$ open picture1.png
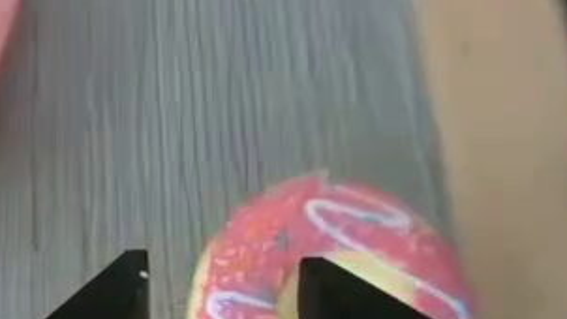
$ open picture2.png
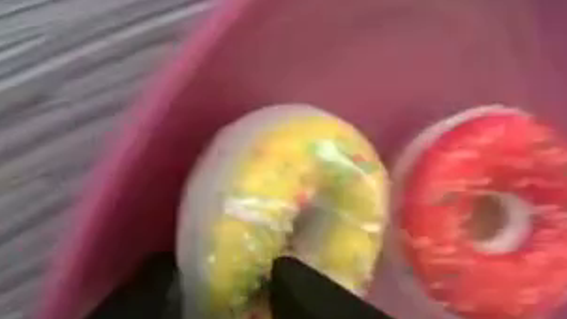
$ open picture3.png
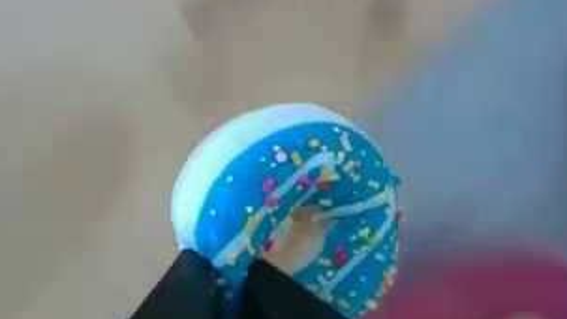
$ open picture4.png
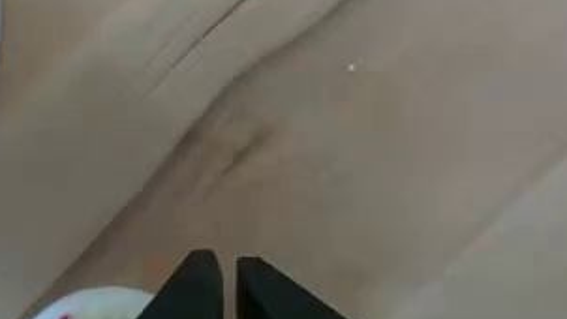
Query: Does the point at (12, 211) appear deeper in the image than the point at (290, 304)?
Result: Yes
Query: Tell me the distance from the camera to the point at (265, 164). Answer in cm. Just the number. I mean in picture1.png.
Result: 21.9
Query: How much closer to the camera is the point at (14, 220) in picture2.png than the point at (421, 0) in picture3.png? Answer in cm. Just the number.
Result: 14.5
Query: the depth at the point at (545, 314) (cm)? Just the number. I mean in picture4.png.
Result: 14.1
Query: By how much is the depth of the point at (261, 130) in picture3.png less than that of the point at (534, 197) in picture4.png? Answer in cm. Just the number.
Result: 3.3
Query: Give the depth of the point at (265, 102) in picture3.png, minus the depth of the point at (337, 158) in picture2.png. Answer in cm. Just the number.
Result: 9.4
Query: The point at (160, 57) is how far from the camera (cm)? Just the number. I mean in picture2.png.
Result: 10.7
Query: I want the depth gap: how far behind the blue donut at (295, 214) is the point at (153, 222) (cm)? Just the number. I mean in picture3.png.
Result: 7.4
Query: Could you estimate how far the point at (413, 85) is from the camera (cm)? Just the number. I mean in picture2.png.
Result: 15.0
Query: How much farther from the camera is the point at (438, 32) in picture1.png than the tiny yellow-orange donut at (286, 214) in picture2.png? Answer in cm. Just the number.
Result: 15.0
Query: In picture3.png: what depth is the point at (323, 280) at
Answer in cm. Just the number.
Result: 11.7
